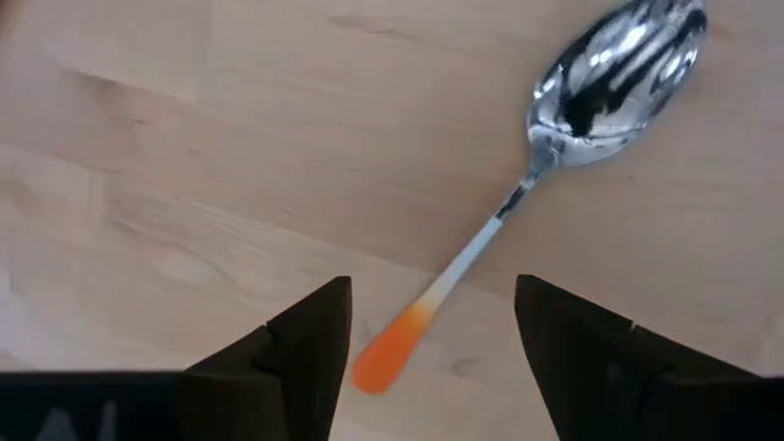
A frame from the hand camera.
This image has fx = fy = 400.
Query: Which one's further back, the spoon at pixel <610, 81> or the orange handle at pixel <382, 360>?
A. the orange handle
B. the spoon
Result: A.
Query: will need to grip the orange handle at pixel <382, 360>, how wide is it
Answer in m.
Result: 0.018 m
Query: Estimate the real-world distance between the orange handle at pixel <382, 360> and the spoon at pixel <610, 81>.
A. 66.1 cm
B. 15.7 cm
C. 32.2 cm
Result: B.
